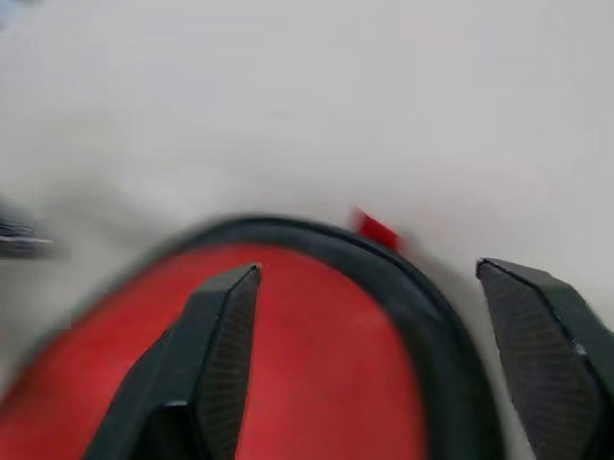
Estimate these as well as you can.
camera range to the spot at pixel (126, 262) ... 22.9 centimetres.
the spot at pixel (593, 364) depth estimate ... 6.2 centimetres.
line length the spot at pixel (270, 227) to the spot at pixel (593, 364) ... 14.6 centimetres.
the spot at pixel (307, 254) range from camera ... 18.0 centimetres.
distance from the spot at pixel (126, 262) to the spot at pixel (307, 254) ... 10.3 centimetres.
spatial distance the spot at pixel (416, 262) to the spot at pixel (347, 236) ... 3.1 centimetres.
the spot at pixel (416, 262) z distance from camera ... 18.6 centimetres.
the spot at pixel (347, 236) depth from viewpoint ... 18.0 centimetres.
